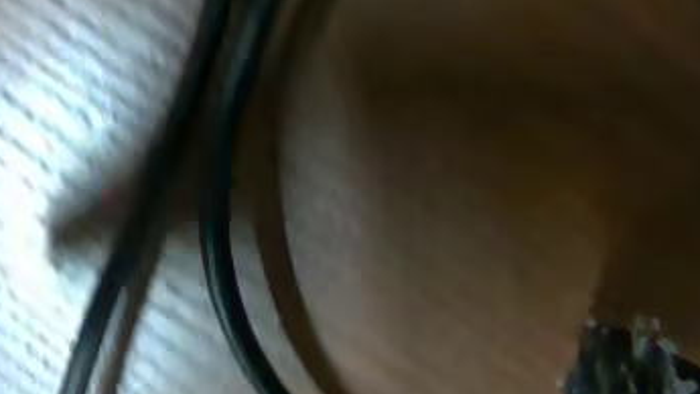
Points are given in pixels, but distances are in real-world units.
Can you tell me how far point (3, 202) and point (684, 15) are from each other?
0.111 m

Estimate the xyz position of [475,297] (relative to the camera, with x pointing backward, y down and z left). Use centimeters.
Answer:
(-11.4, 1.6, -2.0)

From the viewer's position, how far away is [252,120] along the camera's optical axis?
10.4 cm

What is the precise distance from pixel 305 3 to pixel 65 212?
55 millimetres

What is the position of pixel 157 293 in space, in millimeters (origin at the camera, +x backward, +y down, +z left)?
(-115, 17, 35)

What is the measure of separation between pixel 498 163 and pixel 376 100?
2.1cm

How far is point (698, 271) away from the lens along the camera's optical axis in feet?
0.368

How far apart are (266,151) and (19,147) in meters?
0.044

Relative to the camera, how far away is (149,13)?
0.099 meters

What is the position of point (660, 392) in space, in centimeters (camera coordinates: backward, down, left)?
(-8.5, 2.3, -3.5)

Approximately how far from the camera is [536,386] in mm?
120

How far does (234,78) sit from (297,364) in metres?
0.052

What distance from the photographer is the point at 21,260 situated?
4.46 inches

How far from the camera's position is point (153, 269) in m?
0.113

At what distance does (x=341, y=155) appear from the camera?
0.106 metres

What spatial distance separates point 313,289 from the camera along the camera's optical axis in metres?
0.114

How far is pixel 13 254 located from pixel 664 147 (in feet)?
0.356

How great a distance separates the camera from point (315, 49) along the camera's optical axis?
10.1 centimetres
